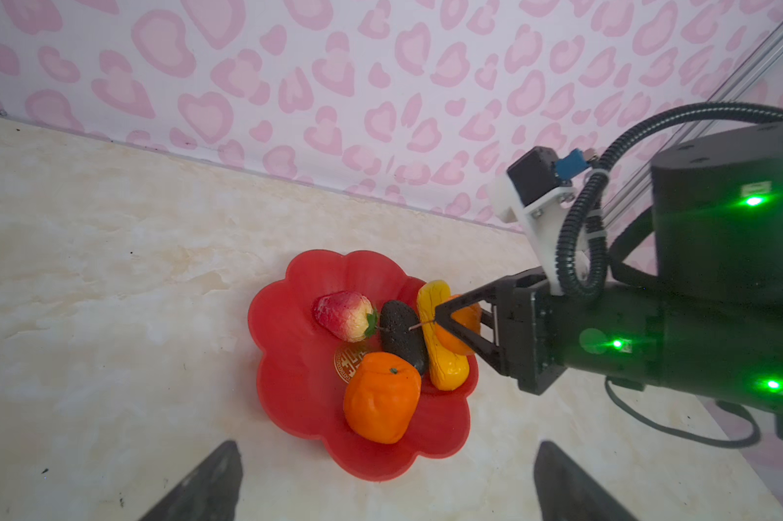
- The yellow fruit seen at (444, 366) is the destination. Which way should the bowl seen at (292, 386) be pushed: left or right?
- right
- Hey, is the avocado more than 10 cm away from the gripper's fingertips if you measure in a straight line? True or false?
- true
